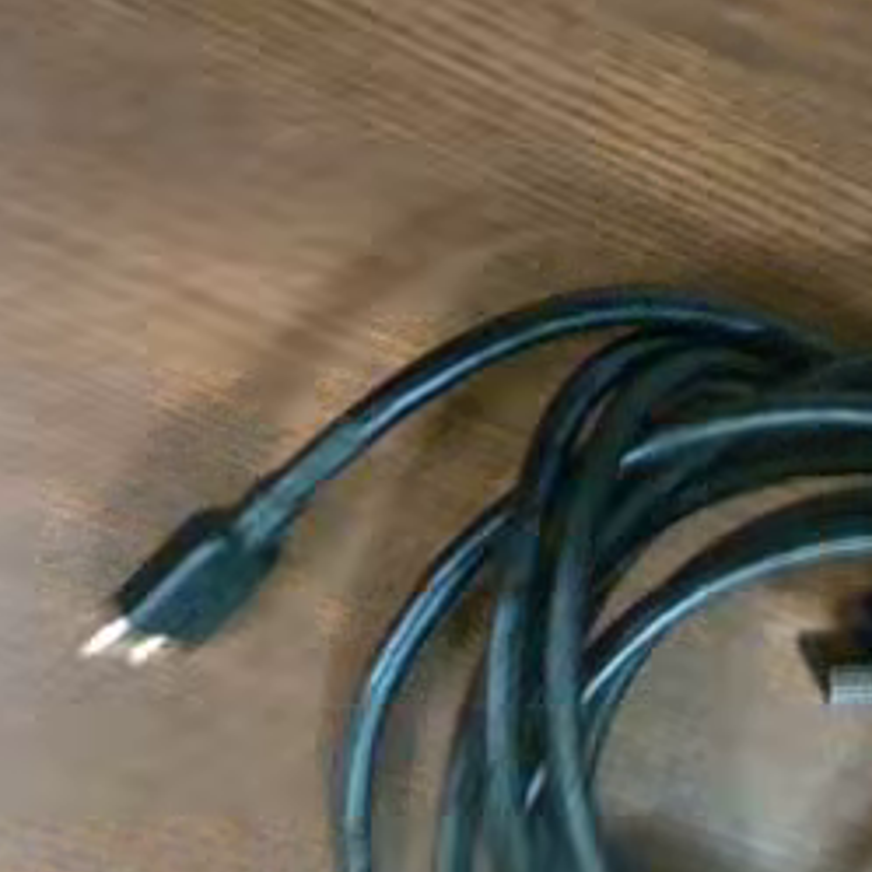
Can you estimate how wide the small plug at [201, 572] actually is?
14 mm
